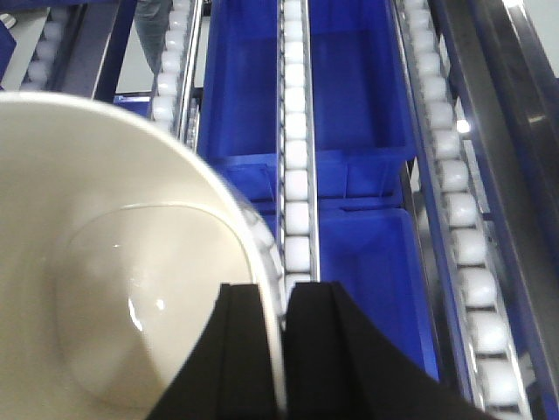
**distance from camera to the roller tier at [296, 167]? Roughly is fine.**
17 inches

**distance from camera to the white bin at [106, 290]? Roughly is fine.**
7 inches

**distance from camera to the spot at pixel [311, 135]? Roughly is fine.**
18 inches

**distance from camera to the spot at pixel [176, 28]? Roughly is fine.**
22 inches

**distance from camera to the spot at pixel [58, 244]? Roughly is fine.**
7 inches

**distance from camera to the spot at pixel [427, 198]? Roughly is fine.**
17 inches

